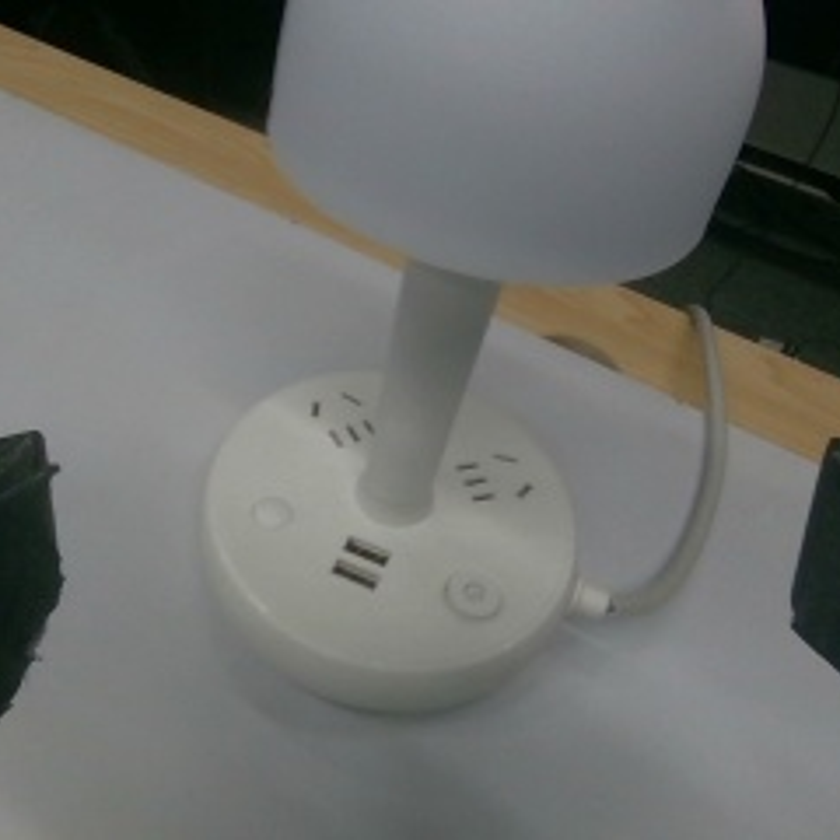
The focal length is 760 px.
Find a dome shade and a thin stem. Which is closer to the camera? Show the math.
Dome shade: pixel (516, 120), depth ≈ 11.6 cm
Thin stem: pixel (428, 386), depth ≈ 19.1 cm
Depths: 11.6 < 19.1
Closer: dome shade
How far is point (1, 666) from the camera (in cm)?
7.6
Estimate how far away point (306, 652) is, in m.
0.201
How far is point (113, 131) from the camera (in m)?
0.469
